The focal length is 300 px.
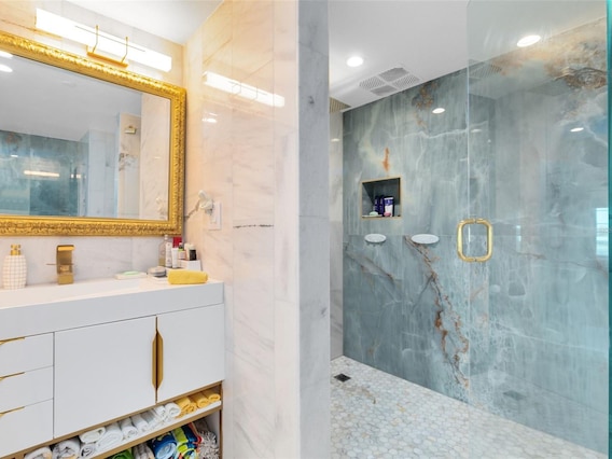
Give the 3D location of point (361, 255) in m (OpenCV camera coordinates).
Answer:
(0.51, 0.24, 2.80)

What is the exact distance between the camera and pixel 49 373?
3.21 feet

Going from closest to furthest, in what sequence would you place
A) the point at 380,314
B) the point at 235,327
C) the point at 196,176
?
the point at 235,327 < the point at 196,176 < the point at 380,314

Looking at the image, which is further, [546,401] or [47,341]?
[546,401]

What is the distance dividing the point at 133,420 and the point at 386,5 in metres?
2.23

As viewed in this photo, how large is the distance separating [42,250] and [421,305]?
2.43 metres

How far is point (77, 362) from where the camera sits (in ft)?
3.37

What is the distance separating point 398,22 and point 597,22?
90cm

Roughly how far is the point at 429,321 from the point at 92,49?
2.74m

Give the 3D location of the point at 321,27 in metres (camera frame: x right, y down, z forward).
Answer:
(0.06, -0.76, 1.14)

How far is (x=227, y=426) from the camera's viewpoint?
1405 mm

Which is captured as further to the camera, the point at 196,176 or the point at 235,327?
the point at 196,176

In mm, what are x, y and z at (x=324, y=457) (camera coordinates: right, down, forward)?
(70, 870, 1150)

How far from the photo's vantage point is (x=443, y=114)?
227 cm

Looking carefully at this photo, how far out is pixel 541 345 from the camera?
1.44 metres

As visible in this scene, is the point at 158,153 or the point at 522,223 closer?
the point at 522,223

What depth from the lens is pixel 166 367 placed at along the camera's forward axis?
1238mm

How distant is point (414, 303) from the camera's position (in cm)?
243

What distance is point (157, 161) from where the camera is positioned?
68.1 inches

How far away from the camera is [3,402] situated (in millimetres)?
901

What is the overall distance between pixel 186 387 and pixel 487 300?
1.66m

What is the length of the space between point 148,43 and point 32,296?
1486 millimetres

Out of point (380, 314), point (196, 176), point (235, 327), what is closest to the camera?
point (235, 327)
